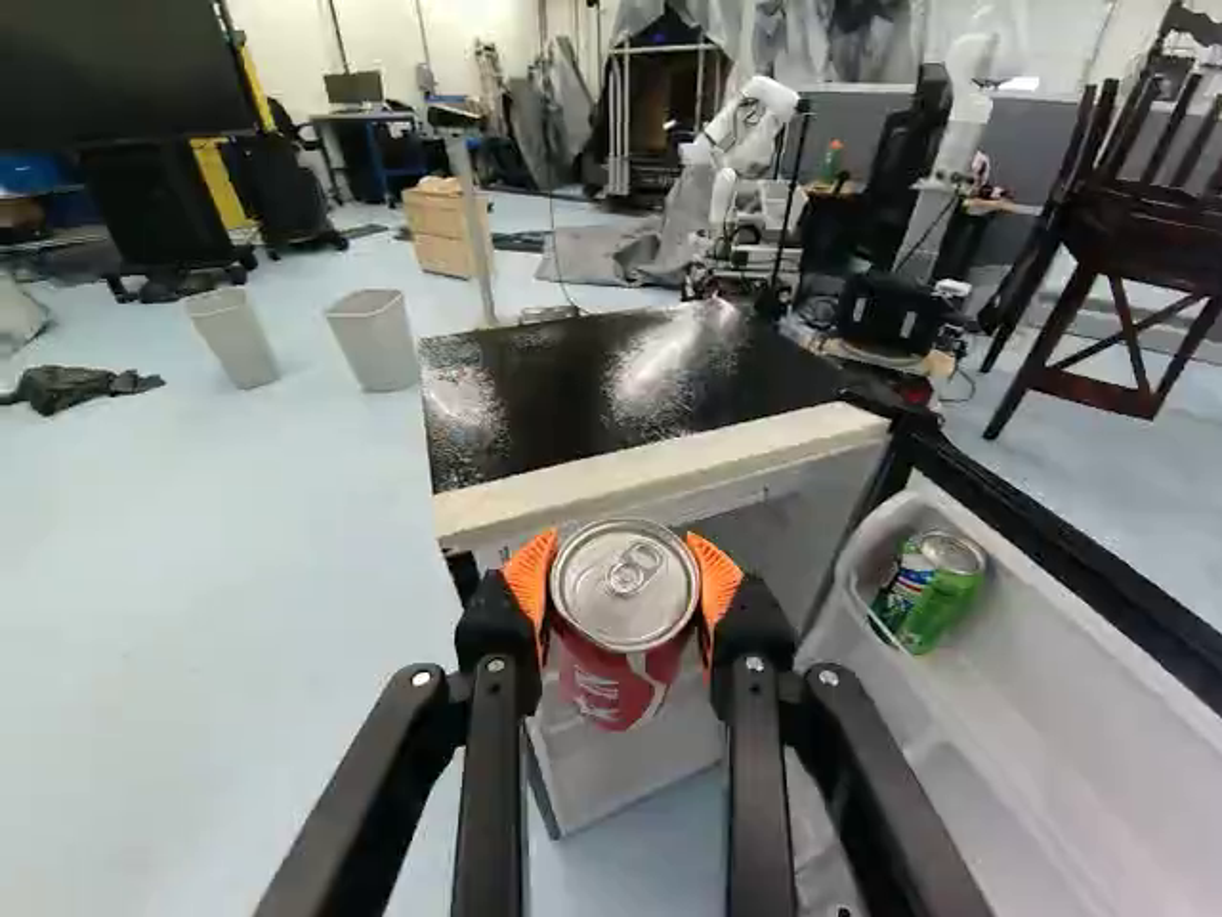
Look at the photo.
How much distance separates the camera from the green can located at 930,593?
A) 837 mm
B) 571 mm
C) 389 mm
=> C
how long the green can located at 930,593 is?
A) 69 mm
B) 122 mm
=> B
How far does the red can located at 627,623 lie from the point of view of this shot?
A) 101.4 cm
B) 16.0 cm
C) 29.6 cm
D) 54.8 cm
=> B
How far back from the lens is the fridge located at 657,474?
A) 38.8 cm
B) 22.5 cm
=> A
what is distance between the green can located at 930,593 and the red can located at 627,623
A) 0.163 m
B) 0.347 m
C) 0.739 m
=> B
